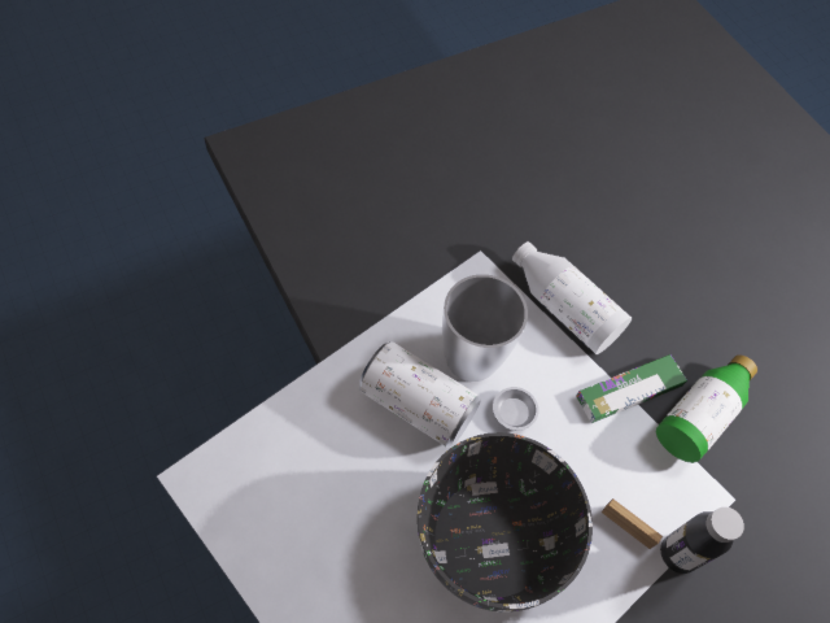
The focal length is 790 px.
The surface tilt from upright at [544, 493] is 22 deg.
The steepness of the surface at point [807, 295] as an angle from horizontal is 0 deg.
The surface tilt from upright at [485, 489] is 90 deg.
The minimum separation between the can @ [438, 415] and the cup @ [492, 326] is 1.7 centimetres.
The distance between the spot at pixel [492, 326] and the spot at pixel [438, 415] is 14.5 centimetres.
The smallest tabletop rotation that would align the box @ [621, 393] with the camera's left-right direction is 24 deg.
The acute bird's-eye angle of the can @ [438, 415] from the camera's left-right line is 33 deg.
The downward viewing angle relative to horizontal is 60 deg.
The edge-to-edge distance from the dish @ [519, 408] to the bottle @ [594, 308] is 9.2 centimetres.
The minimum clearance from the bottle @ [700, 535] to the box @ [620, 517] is 0.7 centimetres.
